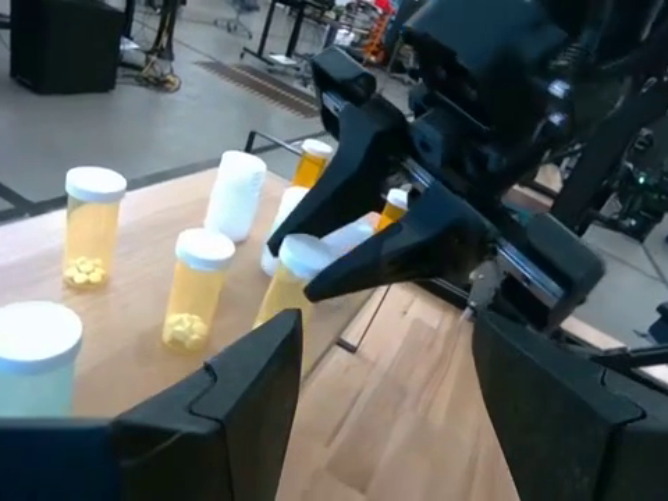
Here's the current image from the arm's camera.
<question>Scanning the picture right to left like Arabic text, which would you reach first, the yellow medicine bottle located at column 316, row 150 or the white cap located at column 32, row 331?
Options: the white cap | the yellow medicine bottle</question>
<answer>the yellow medicine bottle</answer>
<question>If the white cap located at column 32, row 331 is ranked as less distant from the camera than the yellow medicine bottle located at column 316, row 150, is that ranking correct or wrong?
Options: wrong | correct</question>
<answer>correct</answer>
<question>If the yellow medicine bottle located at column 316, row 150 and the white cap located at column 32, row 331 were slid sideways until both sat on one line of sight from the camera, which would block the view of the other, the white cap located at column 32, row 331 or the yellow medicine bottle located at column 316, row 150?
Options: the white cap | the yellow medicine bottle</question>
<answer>the white cap</answer>
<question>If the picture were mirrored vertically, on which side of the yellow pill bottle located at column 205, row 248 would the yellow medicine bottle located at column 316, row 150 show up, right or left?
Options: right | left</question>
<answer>right</answer>
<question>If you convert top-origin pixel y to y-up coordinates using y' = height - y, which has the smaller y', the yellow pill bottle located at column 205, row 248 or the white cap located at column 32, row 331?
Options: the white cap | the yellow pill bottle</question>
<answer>the white cap</answer>
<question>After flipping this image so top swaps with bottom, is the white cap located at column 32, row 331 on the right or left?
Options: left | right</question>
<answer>left</answer>
